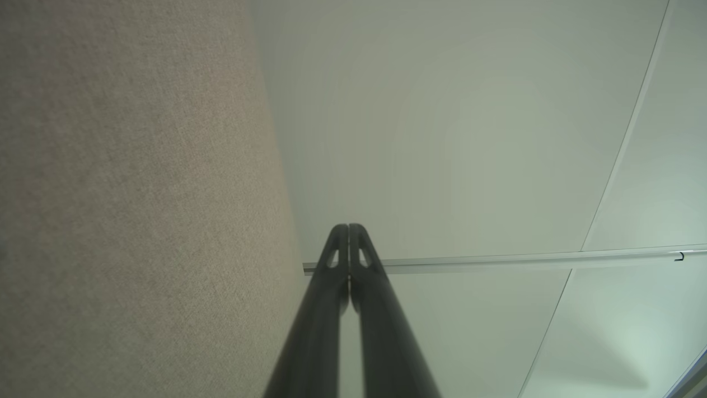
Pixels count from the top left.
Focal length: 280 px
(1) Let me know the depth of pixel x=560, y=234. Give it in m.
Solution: The z-distance from the camera to pixel x=560, y=234 is 0.756 m.
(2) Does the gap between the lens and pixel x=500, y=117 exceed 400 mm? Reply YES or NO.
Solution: YES
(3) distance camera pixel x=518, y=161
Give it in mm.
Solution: Pixel x=518, y=161 is at a depth of 669 mm.
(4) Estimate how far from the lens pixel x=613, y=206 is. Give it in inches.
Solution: In this image, the depth of pixel x=613, y=206 is roughly 27.7 in.
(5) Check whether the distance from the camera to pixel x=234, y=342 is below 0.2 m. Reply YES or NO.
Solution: NO
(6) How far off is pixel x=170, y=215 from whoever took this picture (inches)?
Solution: Pixel x=170, y=215 lies at roughly 7.3 in from the camera.
